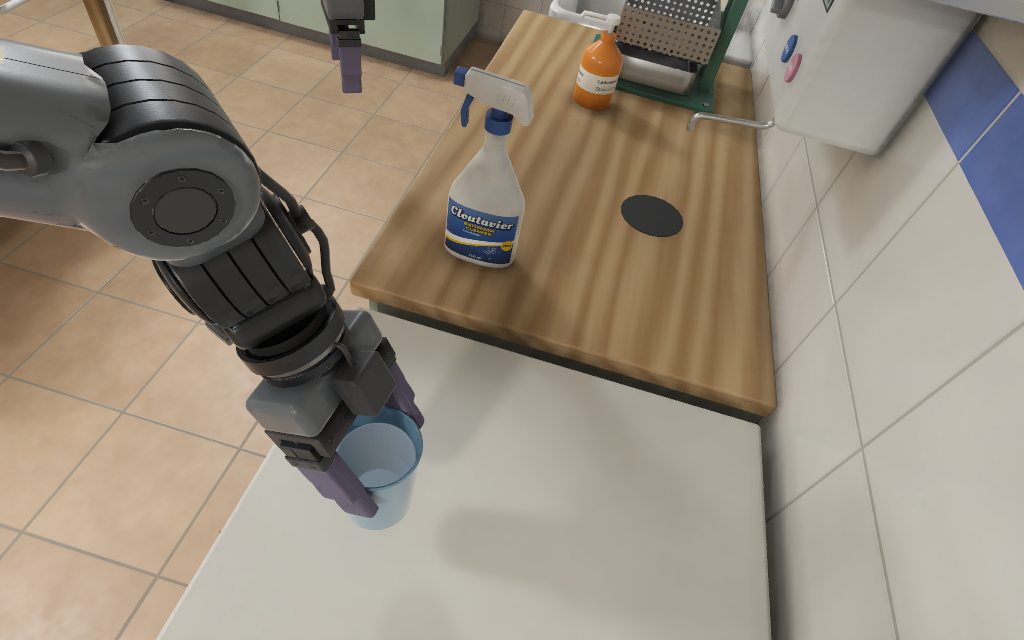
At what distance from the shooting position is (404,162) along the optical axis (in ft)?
7.846

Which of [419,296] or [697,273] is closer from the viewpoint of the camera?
[419,296]

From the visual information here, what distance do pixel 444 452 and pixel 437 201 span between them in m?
0.435

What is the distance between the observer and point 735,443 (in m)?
0.711

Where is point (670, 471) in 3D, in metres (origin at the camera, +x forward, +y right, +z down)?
(0.672, 0.187, 0.179)

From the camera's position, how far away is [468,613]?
54.1cm

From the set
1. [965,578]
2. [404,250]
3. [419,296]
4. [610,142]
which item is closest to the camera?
[965,578]

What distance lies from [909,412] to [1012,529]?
143mm

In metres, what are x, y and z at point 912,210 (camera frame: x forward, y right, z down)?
(0.581, 0.408, -0.112)

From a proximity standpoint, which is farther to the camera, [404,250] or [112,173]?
[404,250]

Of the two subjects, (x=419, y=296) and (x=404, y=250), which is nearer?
(x=419, y=296)

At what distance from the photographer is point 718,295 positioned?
87.0 centimetres

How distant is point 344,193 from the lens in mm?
2206

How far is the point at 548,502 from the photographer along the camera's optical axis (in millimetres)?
624

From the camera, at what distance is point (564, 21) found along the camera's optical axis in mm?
1449

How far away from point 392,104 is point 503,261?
2.134m

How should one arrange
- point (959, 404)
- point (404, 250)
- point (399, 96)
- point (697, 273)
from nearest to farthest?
point (959, 404) < point (404, 250) < point (697, 273) < point (399, 96)

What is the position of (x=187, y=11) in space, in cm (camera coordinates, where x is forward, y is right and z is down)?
(294.0, -167.4, -159.1)

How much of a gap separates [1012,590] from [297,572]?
554 mm

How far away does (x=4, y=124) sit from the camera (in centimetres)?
20.2

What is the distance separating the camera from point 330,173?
2.271m

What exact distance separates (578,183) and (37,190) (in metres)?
0.862

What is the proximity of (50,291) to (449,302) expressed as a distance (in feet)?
5.262
